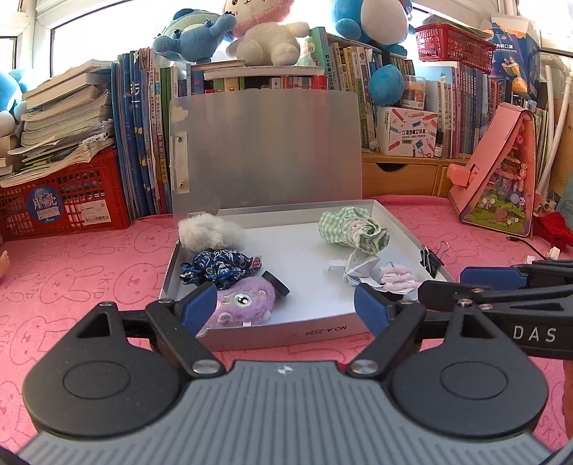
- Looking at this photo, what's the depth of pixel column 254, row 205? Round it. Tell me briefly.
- The depth is 44 cm.
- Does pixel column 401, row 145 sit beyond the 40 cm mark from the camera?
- Yep
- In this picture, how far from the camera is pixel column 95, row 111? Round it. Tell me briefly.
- Close to 31 cm.
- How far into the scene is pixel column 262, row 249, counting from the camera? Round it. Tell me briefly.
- About 36 cm.
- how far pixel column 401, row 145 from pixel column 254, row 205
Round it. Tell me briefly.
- Estimated: 31 cm.
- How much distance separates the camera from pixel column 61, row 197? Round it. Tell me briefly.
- The depth is 36 cm.
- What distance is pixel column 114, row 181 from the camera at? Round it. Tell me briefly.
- Somewhere near 37 cm.
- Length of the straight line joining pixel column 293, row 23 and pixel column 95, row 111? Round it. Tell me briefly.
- 39 cm or so.
